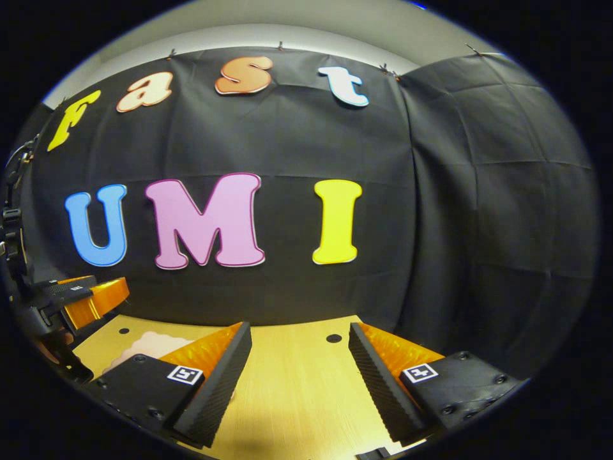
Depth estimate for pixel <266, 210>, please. 58.9 cm.
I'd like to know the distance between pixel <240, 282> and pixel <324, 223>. 34.4 cm.
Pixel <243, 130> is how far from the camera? 53.3 cm.
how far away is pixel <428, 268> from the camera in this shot 73.1 cm.
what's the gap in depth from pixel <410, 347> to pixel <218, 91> 38.9 cm.
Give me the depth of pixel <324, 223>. 65.1 cm.
